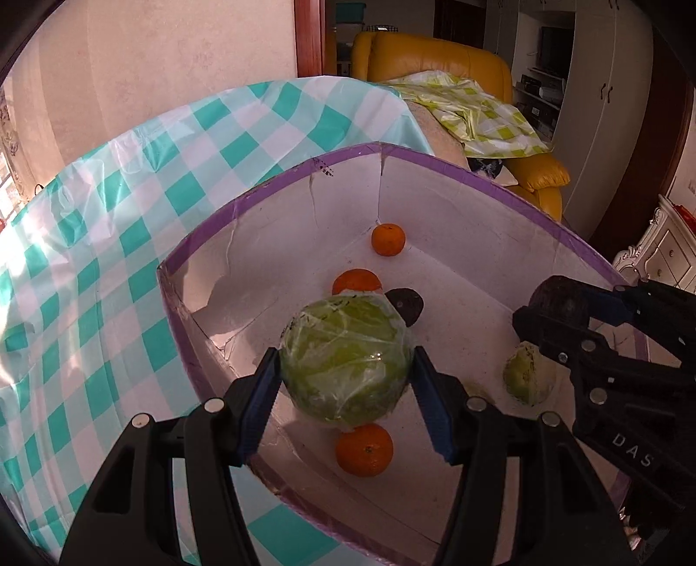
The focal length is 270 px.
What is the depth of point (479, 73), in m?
0.83
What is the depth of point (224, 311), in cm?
21.4
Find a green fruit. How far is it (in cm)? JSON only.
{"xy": [344, 350], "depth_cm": 9.3}
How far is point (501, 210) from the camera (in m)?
0.21
